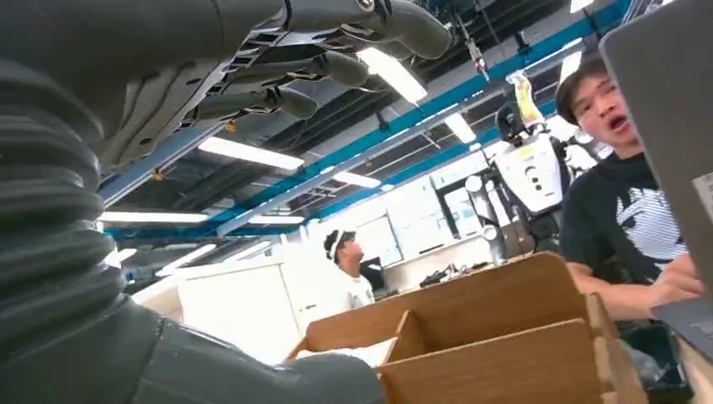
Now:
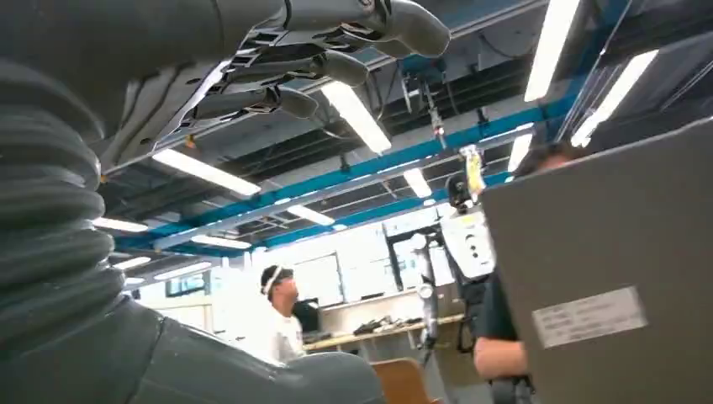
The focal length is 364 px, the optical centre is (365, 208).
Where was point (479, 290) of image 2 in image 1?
[546, 225]
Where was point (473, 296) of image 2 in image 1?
[541, 231]
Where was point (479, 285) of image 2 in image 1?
[546, 219]
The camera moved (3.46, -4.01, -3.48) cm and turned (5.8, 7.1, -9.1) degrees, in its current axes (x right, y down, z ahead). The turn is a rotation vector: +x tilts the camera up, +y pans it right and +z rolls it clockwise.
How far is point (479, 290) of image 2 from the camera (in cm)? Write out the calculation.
In image 1: (546, 225)
Lens distortion: small
Without the rotation = (546, 225) rotated by (-5.8, -7.1, 9.1) degrees = (487, 284)
Shift in x = 487 - 479 = 8 px, too small to triangulate
Depth ≈ 159.5 cm
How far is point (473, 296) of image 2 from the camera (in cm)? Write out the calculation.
In image 1: (541, 231)
Lens distortion: small
Without the rotation = (541, 231) rotated by (-5.8, -7.1, 9.1) degrees = (482, 289)
Shift in x = 482 - 473 = 9 px, too small to triangulate
Depth ≈ 160.7 cm
